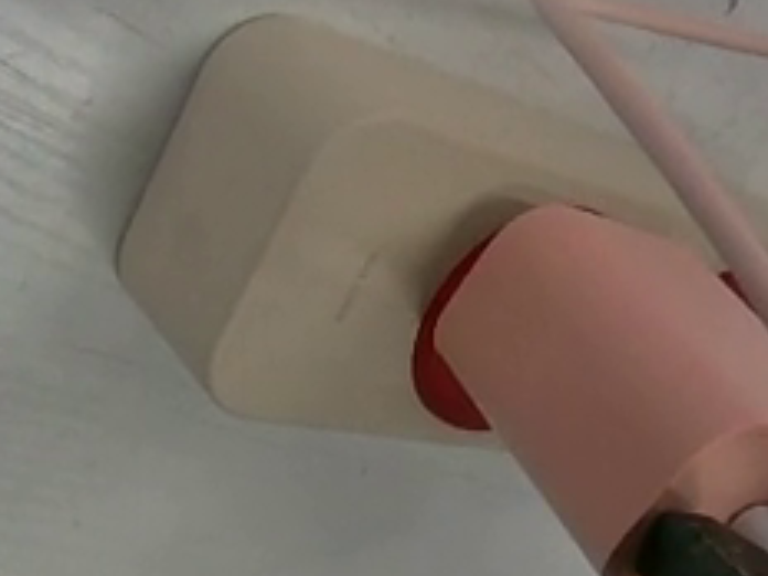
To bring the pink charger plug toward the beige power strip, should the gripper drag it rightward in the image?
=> no
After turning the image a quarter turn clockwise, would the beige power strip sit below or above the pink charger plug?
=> above
